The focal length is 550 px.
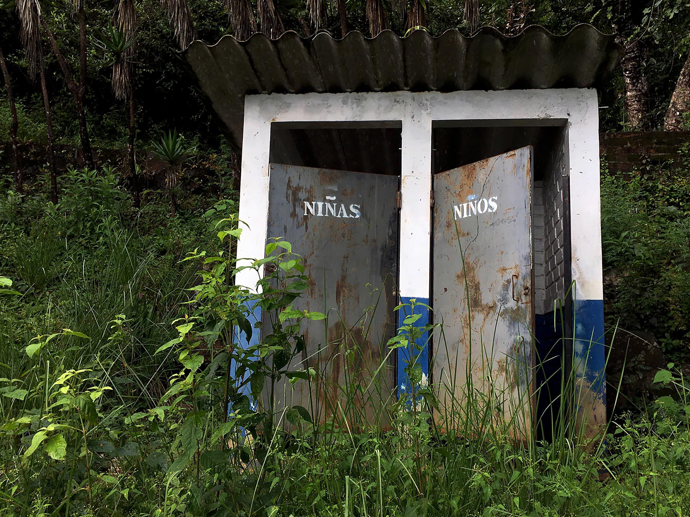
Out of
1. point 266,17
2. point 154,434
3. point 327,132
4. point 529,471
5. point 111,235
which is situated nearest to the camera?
point 529,471

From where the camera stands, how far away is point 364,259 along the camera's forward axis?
178 inches

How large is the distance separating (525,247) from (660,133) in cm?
563

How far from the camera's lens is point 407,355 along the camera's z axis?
3347mm

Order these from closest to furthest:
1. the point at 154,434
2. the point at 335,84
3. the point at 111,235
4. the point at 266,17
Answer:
the point at 154,434, the point at 335,84, the point at 111,235, the point at 266,17

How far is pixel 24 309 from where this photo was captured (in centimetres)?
519

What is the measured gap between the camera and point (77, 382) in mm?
2585

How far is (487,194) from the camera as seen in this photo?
393 cm

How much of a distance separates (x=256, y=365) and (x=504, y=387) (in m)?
1.53

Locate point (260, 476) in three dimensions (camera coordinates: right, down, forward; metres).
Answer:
(-0.32, 0.84, 2.16)

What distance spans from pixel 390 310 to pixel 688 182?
5042mm

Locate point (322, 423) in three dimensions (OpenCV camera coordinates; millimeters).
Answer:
(-111, 834, 2807)

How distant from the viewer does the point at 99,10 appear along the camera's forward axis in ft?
36.5

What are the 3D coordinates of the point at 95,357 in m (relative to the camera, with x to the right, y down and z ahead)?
(-1.13, 0.45, 2.55)

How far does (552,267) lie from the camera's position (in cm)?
444

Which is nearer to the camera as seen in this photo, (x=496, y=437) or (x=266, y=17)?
(x=496, y=437)

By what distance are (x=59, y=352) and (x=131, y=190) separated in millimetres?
6178

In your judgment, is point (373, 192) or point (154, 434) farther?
point (373, 192)

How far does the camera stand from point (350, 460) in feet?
7.27

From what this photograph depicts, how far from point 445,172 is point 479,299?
1041 millimetres

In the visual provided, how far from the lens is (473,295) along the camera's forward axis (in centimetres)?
392

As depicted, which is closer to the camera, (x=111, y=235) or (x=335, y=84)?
(x=335, y=84)

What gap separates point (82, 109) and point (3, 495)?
725cm
